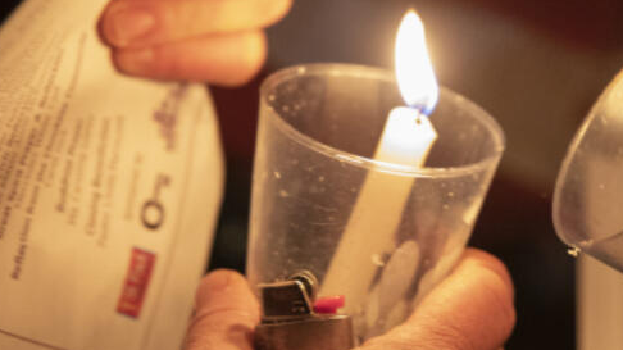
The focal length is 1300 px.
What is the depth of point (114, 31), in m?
0.36
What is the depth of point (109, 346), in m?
0.37
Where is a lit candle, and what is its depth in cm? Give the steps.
Location: (386, 183)
Edges: (349, 307), (418, 17)
Span in pixels = sqrt((418 - 349)^2 + (307 - 17)^2) = 298 px
Real span ≈ 7.7 cm
Distance from the camera = focal length * real span / span in pixels = 1300 * 7.7 / 298 = 33.6 cm
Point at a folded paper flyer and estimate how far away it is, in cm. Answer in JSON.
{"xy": [45, 205], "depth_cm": 35.7}
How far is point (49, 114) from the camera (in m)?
0.36
